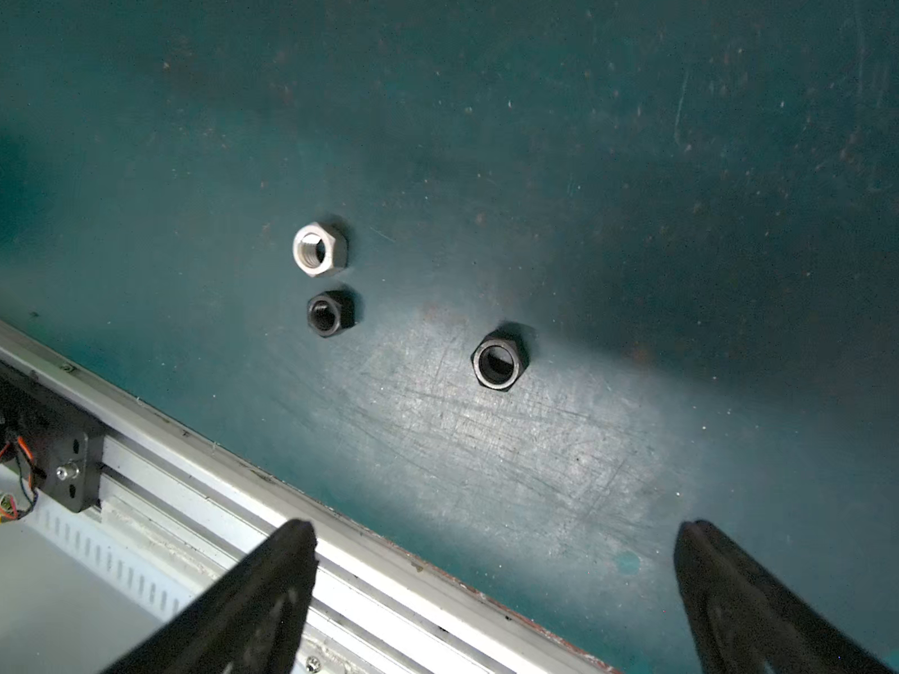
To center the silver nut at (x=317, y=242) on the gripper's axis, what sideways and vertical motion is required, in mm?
Move 93 millimeters to the left and 37 millimeters up.
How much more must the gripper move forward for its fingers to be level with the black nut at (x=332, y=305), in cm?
The black nut at (x=332, y=305) is 11.6 centimeters ahead.
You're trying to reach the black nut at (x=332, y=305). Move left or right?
Left, as far as I can tell.
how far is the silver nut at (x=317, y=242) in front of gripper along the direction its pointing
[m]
The silver nut at (x=317, y=242) is 0.136 meters ahead.
